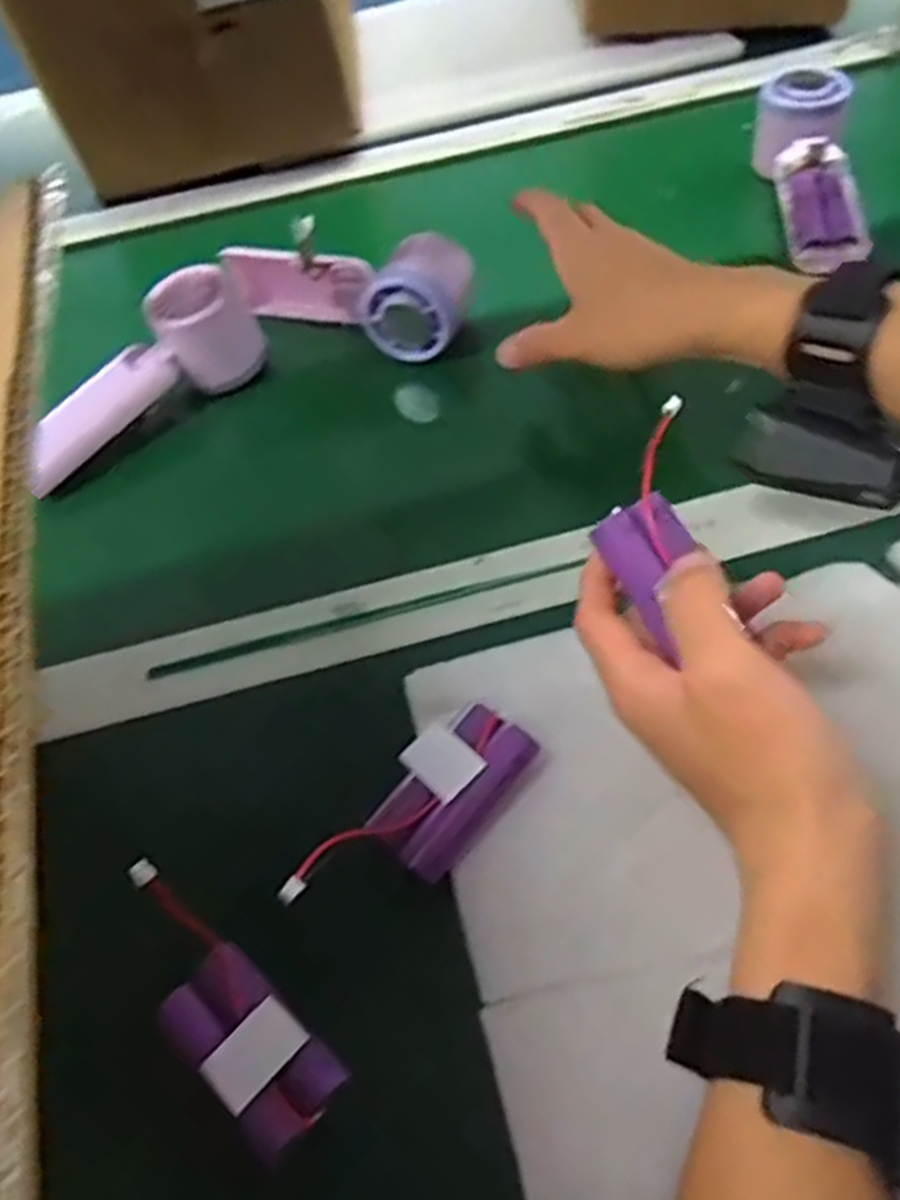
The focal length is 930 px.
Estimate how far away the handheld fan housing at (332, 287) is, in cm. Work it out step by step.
Edge pixels: (226, 248), (462, 324)
Real size ≈ 15.4 cm
Size in pixels = √((462 − 226)² + (324 − 248)²) = 248 px
Distance from the camera = focal length × real size / size in pixels = 930 × 15.4 / 248 = 57.8 cm
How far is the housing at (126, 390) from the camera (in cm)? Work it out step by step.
Edge pixels: (31, 468), (265, 335)
Real size ≈ 15.4 cm
Size in pixels = √((265 − 31)² + (468 − 335)²) = 269 px
Distance from the camera = focal length × real size / size in pixels = 930 × 15.4 / 269 = 53.2 cm
